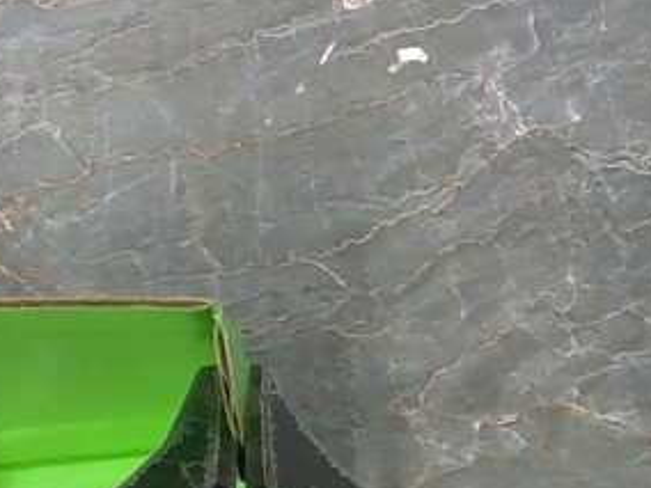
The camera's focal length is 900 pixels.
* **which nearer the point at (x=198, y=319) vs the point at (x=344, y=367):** The point at (x=198, y=319).
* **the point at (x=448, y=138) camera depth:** 243 mm.
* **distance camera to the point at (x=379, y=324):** 230 mm.
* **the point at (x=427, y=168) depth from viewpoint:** 241 mm.
